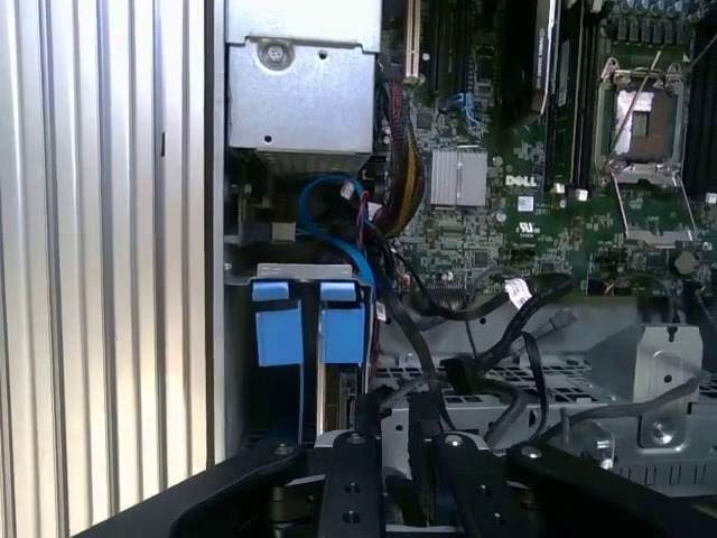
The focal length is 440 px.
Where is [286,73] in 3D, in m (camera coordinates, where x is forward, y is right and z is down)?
(0.188, -0.031, -0.086)

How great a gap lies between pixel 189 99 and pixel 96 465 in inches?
11.99

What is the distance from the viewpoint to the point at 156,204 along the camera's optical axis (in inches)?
13.59

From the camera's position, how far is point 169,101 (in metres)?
0.339

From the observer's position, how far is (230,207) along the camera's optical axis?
21.3cm

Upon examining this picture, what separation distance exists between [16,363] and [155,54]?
0.263 metres

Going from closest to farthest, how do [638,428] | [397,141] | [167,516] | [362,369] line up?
[167,516] → [362,369] → [397,141] → [638,428]

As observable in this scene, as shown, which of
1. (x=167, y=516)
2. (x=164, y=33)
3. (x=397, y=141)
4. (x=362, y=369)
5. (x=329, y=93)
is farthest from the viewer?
(x=164, y=33)

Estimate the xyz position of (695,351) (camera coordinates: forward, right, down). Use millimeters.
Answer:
(294, 226, 52)

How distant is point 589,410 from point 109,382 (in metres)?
0.351

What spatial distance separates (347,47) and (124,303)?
270 mm

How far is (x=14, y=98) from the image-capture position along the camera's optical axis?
325 millimetres

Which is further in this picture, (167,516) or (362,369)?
(362,369)

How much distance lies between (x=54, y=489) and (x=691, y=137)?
0.596 meters

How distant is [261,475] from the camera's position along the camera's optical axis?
0.097 metres

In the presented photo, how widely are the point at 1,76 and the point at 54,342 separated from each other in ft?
0.661

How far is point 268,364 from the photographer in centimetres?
20.8

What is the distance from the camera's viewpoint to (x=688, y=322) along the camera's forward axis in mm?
383

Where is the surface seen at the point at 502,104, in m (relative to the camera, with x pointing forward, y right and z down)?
(0.340, 0.110, -0.131)

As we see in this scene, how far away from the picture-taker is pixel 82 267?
342 millimetres

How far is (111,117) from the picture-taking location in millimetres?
335

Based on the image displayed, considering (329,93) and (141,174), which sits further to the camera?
(141,174)

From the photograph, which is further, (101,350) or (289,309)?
(101,350)
